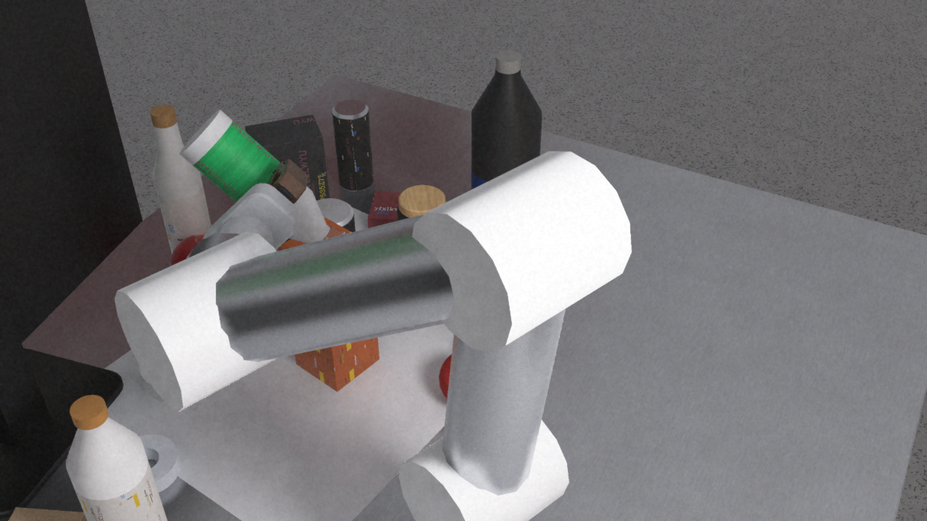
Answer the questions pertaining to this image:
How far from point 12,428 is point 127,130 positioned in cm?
219.3

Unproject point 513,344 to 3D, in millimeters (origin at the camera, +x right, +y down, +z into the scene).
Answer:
(34, 58, 670)

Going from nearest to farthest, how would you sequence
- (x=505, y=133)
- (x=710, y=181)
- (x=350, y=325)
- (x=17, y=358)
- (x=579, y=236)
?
1. (x=579, y=236)
2. (x=350, y=325)
3. (x=17, y=358)
4. (x=505, y=133)
5. (x=710, y=181)

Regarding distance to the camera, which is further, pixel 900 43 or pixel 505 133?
pixel 900 43

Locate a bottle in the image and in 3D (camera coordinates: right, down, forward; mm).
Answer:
(177, 181), at (-370, -102, 1263)

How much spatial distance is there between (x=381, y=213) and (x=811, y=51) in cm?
259.5

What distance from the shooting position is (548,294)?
0.616 metres

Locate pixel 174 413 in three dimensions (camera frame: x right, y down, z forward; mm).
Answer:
(-338, 179, 1142)

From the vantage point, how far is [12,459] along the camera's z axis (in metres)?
1.078

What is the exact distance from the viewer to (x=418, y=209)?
1.258m

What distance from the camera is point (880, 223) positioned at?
142.2 centimetres

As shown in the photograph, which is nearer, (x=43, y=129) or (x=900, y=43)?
(x=43, y=129)

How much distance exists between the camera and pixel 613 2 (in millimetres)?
3831

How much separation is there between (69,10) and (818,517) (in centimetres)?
96.8

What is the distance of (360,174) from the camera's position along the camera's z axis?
4.813 ft

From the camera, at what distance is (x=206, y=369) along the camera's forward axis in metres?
0.705

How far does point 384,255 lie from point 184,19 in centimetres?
336.3

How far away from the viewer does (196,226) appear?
1315mm
